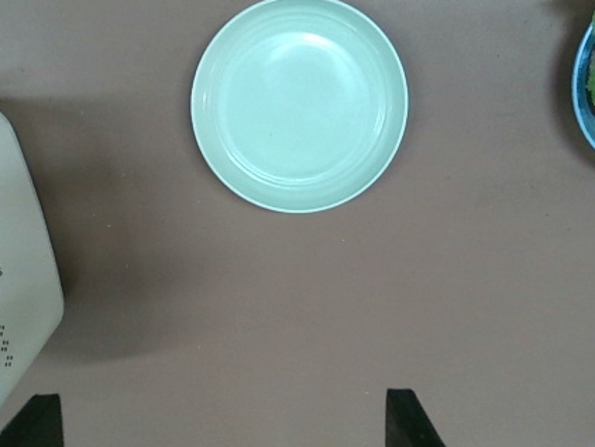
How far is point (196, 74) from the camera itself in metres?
0.479

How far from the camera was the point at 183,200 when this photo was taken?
21.11 inches

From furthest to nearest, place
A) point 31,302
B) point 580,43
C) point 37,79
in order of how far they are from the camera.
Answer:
point 580,43 > point 37,79 > point 31,302

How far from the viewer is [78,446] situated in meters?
0.607

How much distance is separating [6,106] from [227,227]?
0.241 m

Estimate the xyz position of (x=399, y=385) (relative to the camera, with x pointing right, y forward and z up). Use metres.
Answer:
(0.112, 0.619, -0.178)

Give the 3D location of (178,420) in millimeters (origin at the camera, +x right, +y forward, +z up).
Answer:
(-133, 608, -218)

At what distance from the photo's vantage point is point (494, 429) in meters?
0.646

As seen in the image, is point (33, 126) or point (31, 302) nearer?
point (31, 302)

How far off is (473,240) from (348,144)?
0.169m

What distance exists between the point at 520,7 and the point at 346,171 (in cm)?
22.3

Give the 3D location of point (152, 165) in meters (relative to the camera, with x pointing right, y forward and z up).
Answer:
(-0.141, 0.523, 0.057)

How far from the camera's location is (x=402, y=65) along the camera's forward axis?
1.698 ft

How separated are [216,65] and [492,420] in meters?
0.495

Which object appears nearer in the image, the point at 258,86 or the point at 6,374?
the point at 6,374

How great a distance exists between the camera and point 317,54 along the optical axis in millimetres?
498

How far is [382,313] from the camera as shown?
1.940ft

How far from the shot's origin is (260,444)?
24.66 inches

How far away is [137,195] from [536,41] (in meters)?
0.411

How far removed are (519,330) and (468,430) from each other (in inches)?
5.20

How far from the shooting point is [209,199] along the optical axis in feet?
1.765

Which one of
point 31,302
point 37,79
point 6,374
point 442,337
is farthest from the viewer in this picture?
point 442,337

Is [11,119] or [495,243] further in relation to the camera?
[495,243]
